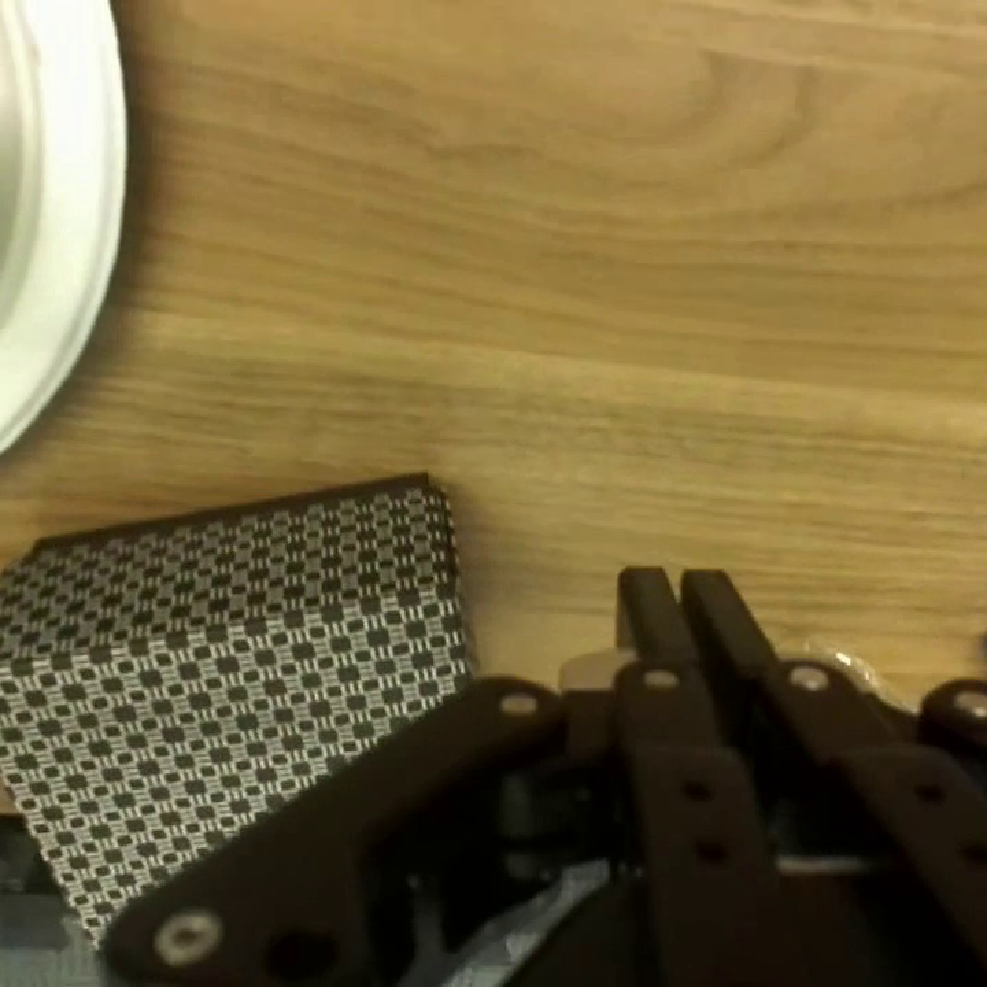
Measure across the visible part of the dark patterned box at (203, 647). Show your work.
Physical size ≈ 12.4 cm
Opposite edges: (6, 786), (435, 486)
Size in the image = √((435 − 6)² + (786 − 486)²) = 523 px
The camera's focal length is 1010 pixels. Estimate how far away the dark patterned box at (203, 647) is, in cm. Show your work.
Distance = focal length × physical size / size in the image = 1010 × 12.4 / 523 = 23.9 cm
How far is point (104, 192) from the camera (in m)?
0.211
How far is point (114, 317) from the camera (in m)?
0.246
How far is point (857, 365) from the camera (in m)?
0.276
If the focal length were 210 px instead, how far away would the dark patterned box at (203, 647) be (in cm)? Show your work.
Distance = focal length × physical size / size in the image = 210 × 12.4 / 523 = 5.0 cm
